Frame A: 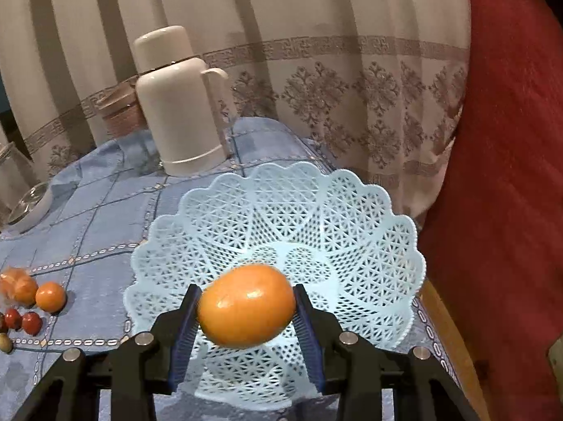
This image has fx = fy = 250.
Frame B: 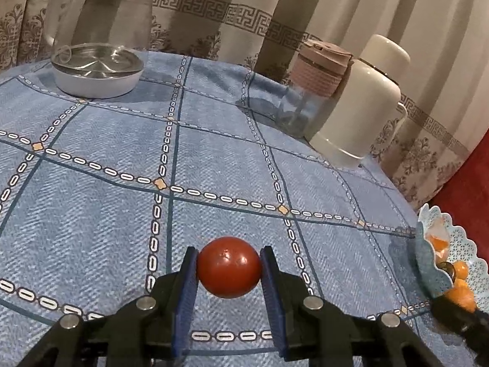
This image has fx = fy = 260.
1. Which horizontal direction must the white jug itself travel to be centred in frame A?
right
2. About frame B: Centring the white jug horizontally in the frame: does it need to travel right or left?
left
